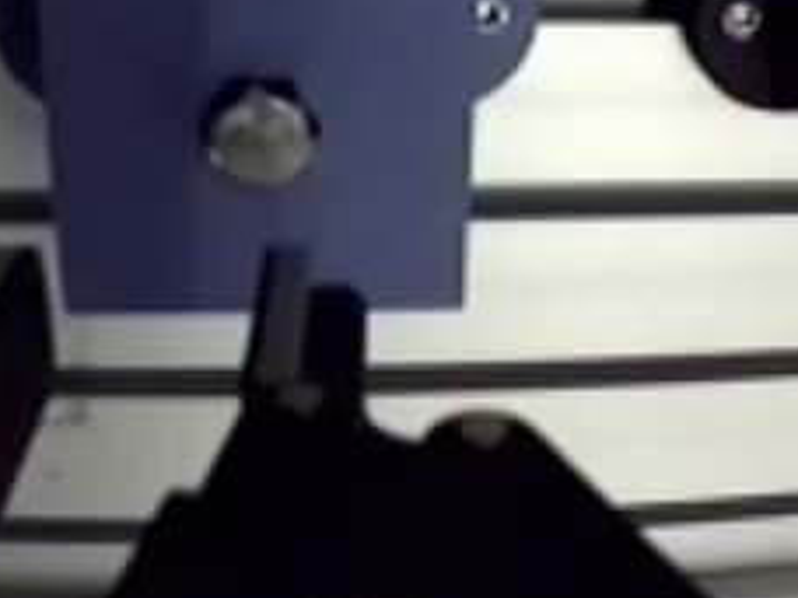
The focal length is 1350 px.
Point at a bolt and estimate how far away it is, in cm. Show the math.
Pixel: (264, 127)
Edges: (204, 134), (316, 134)
Span in pixels = 316 − 204 = 112 px
Actual span ≈ 1.9 cm
Distance from the camera = focal length × actual span ÷ span in pixels = 1350 × 1.9 ÷ 112 = 22.9 cm
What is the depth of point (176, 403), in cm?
33.6
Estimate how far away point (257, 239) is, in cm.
23.8
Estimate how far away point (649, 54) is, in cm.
30.5
